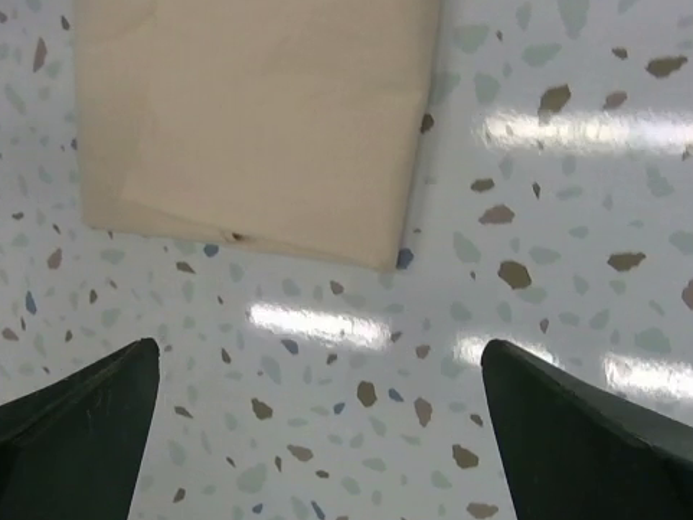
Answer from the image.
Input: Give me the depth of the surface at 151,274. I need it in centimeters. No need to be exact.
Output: It's about 44 centimeters away.
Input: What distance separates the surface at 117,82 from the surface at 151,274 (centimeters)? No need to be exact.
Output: Just about 15 centimeters.
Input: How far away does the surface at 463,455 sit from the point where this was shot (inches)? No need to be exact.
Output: 15 inches or so.
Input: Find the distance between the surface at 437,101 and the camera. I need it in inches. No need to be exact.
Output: Around 14 inches.
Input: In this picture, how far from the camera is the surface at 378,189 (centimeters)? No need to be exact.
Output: Depth: 37 centimeters.
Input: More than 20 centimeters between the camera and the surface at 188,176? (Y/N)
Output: Y
